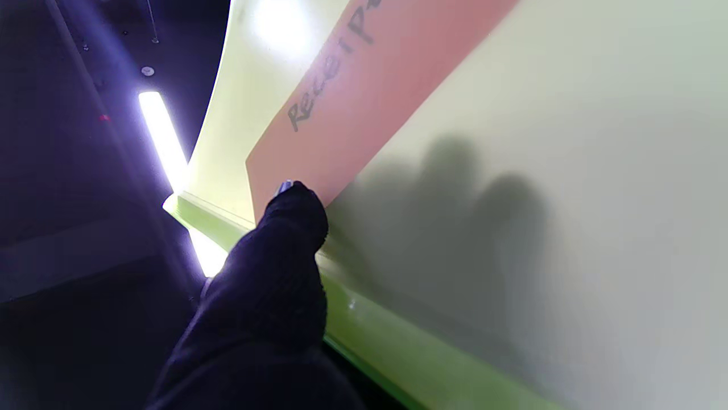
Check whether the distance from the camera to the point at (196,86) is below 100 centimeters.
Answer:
No.
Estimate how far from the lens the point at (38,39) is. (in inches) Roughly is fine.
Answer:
80 inches.
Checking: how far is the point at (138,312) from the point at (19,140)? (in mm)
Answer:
1247 millimeters.
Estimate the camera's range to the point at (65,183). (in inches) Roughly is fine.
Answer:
73 inches.
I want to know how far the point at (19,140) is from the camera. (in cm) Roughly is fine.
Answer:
182 centimeters.
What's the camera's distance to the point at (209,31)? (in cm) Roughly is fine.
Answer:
298 centimeters.
